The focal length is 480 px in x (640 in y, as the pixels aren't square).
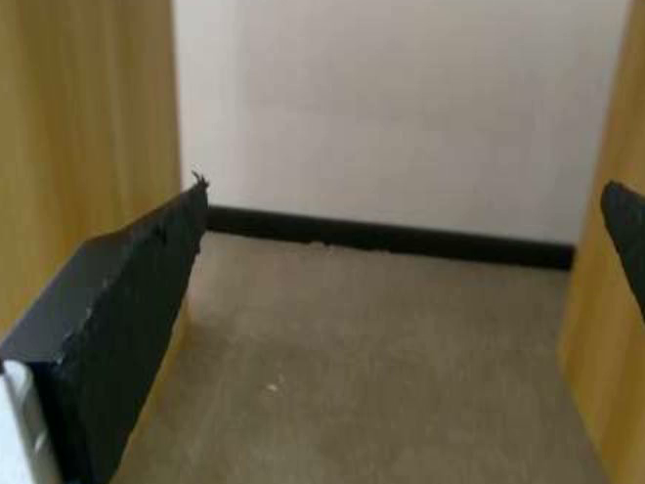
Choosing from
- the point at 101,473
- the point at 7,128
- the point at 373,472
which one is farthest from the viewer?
the point at 373,472

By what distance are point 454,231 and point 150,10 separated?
703 mm

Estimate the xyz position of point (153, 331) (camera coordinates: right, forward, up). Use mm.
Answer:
(-34, 103, -14)

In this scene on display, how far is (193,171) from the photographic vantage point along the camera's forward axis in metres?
1.087

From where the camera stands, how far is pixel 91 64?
49.6cm

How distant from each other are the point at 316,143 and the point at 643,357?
678 millimetres

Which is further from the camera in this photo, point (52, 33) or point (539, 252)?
point (539, 252)

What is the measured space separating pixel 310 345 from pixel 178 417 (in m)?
0.224

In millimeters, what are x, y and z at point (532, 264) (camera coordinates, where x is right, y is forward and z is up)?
(469, 1036, -38)

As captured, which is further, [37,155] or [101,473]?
[37,155]

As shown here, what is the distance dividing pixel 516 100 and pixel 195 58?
66.8cm

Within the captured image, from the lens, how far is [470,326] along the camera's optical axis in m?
0.887

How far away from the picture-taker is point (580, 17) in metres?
0.858

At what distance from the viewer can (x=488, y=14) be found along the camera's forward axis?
884 millimetres

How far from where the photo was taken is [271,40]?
97.2cm

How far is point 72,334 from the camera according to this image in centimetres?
8.1

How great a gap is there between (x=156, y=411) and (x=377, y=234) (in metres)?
0.533

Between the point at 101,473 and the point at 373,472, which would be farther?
the point at 373,472

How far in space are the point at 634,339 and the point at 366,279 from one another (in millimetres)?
518

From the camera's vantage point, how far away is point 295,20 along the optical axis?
0.949 meters

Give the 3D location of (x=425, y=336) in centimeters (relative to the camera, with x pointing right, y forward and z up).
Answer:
(18.6, 86.0, -12.7)

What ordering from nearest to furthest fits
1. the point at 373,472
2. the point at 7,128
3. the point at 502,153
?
the point at 7,128 → the point at 373,472 → the point at 502,153

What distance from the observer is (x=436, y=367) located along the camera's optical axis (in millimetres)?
804
